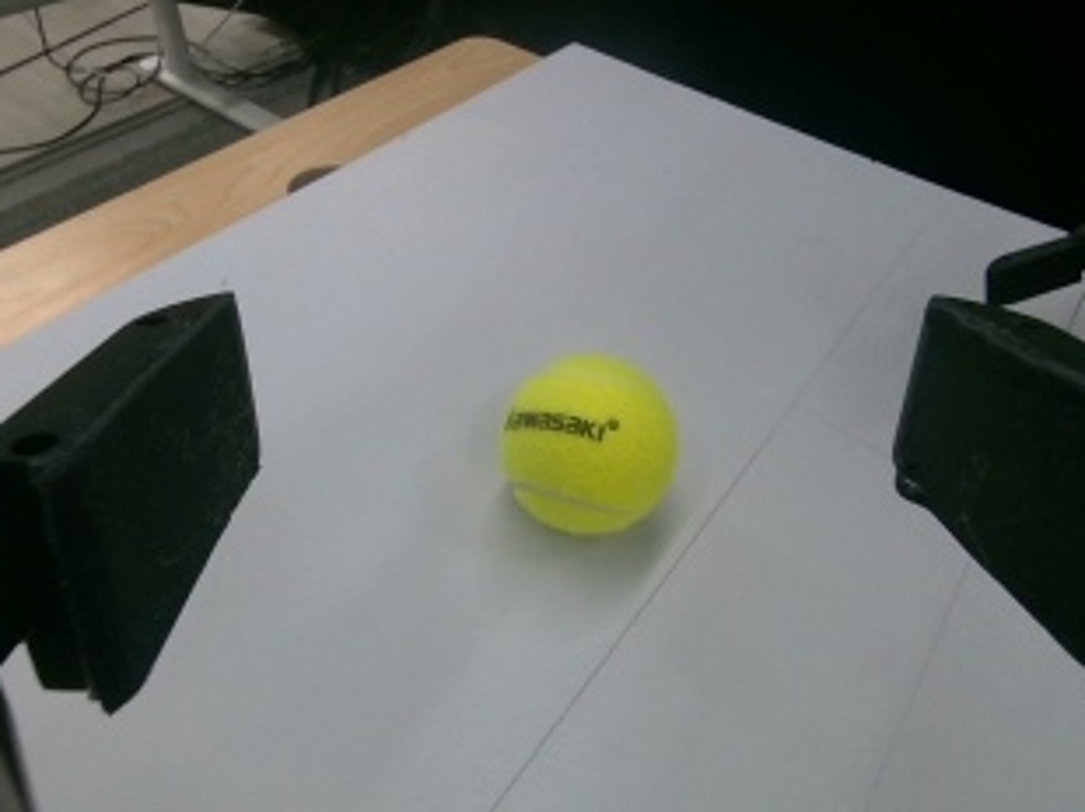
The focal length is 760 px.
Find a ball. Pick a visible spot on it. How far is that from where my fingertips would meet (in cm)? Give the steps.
Where the fingertips would meet: pixel (561, 366), depth ≈ 10.8 cm
Ball: pixel (589, 442), depth ≈ 25.8 cm
Ahead = object depth - fingertip depth = 25.8 - 10.8 = 15.0 cm
Right of the fingertips ≈ 1.6 cm
Down from the fingertips ≈ 1.9 cm
Distance = √(ahead² + right² + down²) = √(15.0² + 1.6² + 1.9²) = 15.2 cm
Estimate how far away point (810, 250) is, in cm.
44.4
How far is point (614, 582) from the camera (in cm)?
28.7
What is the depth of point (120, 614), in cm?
7.0
